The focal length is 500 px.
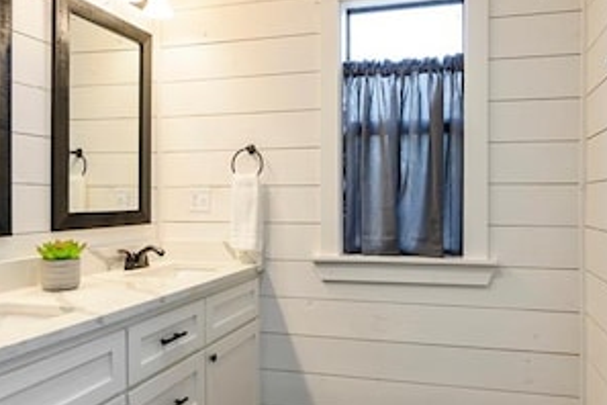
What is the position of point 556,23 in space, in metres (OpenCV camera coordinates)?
(1.04, -0.73, 2.02)

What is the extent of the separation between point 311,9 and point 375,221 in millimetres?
1029

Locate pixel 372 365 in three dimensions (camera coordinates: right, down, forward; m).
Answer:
(0.32, 0.74, 2.30)

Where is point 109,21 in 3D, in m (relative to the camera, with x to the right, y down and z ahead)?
(-0.84, -0.79, 2.22)

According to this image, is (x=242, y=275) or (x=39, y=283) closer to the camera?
(x=39, y=283)

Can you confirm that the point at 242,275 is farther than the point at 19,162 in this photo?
Yes

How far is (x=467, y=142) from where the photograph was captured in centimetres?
213

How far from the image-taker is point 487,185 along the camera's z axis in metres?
2.12

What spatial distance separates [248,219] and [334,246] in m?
0.41

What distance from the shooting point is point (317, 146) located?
2.34 meters

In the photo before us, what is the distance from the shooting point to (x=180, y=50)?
2.53m

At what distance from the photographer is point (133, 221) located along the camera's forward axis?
2.38 m

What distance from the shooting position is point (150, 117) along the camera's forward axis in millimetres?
2499

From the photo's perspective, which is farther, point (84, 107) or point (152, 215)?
point (152, 215)

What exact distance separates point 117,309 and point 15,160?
2.46 ft

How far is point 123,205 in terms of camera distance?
7.62ft

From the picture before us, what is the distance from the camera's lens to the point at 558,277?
6.72 feet

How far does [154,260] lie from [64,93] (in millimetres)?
879

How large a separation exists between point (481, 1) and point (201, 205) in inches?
62.3

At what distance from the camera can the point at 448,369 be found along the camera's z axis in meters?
2.20

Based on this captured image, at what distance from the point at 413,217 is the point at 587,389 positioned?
0.96 m
